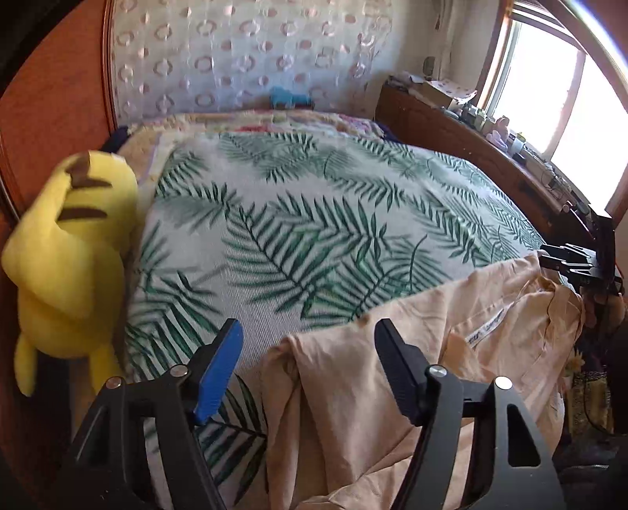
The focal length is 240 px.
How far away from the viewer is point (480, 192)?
14.59 inches

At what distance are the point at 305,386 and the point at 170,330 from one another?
0.09 m

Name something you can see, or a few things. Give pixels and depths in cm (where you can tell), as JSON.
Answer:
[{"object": "palm-leaf cover", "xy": [314, 219], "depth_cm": 22.3}, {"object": "pale peach garment", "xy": [347, 386], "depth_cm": 11.8}, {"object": "yellow plush toy", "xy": [67, 259]}, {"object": "wooden sideboard", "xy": [471, 145], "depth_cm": 120.6}]

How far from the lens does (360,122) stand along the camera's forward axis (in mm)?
1273

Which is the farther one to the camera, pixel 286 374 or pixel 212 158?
pixel 212 158

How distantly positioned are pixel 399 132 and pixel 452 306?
82.70 inches

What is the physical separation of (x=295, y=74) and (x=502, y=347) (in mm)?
2134

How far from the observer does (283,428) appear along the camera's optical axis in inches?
4.08

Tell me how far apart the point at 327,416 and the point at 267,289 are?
0.310 feet

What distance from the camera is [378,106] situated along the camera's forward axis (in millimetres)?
1934

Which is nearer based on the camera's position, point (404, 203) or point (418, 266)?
point (418, 266)

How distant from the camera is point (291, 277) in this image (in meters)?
0.18

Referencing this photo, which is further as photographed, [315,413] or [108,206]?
[108,206]

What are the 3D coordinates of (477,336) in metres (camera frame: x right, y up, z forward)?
(0.148, -0.063, 0.167)

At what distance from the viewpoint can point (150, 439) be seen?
0.09m

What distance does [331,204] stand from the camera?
241 mm

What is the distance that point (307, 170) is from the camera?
28.0 centimetres

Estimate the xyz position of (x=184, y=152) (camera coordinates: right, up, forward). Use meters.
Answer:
(-0.171, 0.153, 0.278)
